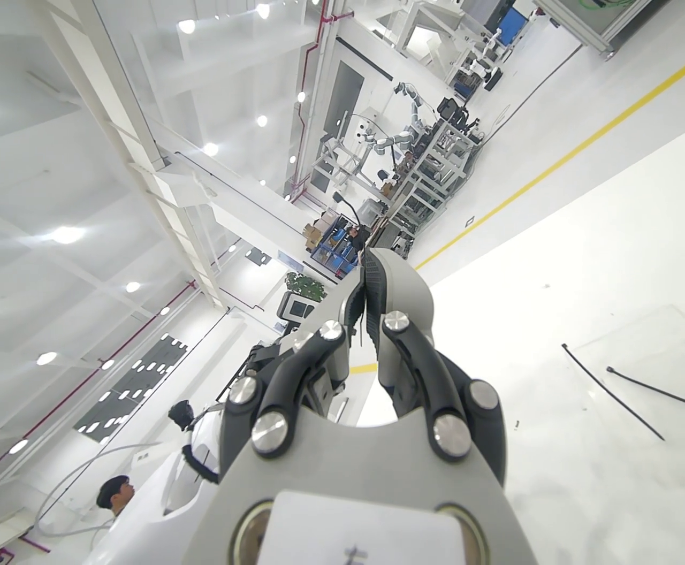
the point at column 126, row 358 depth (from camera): 555.8 cm
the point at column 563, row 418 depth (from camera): 24.6 cm
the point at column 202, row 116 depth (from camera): 431.4 cm
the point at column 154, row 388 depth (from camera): 559.5 cm
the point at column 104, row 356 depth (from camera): 526.8 cm
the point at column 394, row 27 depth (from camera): 584.5 cm
